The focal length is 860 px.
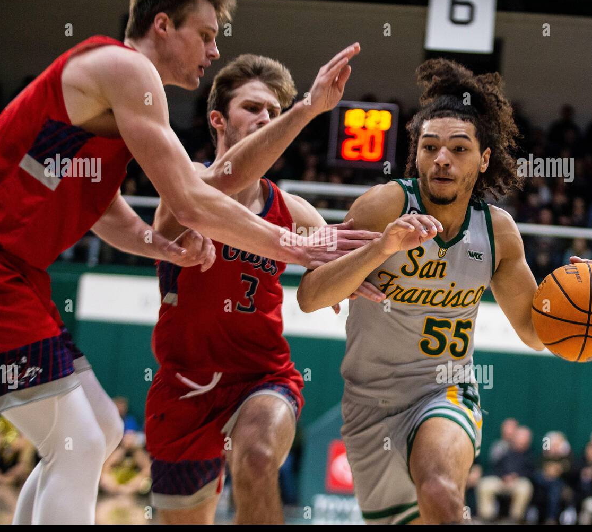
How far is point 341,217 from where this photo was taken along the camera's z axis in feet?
35.2

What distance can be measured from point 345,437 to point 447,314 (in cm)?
78

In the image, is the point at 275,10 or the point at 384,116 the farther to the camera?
the point at 275,10

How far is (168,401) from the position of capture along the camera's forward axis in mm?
4290

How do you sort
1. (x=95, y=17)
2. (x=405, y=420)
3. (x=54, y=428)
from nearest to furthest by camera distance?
(x=54, y=428) < (x=405, y=420) < (x=95, y=17)

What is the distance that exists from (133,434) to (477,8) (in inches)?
254

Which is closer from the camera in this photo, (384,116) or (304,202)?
(304,202)

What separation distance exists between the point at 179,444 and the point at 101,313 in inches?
304

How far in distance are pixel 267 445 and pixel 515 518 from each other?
25.5ft

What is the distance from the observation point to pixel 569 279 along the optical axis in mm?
4092

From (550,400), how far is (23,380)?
980 cm

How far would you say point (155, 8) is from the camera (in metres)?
3.57

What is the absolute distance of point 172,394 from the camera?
14.1 feet

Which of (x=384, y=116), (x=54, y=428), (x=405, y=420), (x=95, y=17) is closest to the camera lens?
(x=54, y=428)

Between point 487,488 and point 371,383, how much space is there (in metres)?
7.36

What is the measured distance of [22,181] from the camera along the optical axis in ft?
10.5

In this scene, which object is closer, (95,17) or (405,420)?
(405,420)

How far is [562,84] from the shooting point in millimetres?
16072

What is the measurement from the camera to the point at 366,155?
31.3 ft

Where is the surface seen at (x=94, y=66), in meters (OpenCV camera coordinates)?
(-0.74, -0.73, 3.16)

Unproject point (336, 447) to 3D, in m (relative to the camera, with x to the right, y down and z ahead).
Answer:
(0.49, 2.21, 10.51)

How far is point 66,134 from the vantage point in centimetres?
323

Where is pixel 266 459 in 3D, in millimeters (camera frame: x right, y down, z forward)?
(-128, 826, 3684)
